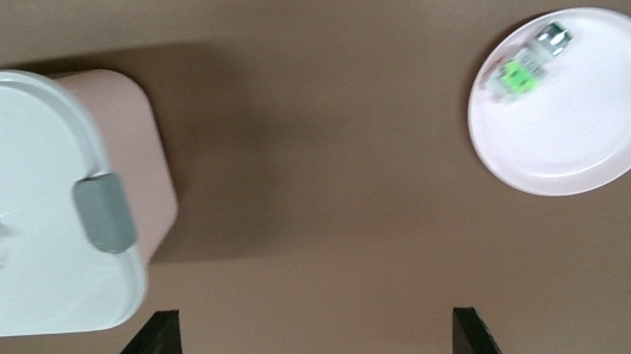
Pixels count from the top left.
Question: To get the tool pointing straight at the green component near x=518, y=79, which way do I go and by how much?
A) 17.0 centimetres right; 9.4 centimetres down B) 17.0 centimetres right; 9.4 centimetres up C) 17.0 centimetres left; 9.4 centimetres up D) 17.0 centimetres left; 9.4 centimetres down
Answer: B) 17.0 centimetres right; 9.4 centimetres up

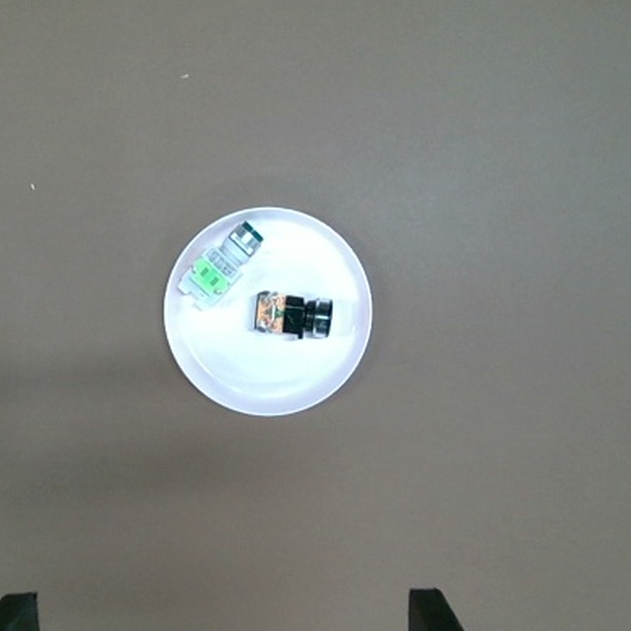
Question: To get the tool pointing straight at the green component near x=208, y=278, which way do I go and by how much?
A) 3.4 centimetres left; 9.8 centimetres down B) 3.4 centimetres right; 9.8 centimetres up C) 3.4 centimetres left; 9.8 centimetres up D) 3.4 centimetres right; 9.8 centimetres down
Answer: C) 3.4 centimetres left; 9.8 centimetres up

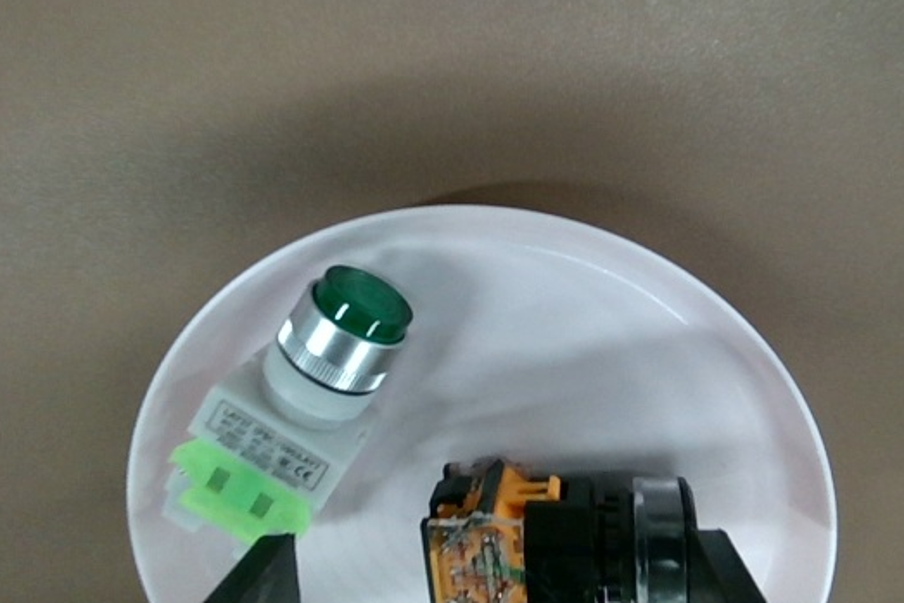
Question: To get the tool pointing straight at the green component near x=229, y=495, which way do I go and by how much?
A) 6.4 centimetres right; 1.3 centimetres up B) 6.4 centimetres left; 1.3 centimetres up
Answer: B) 6.4 centimetres left; 1.3 centimetres up

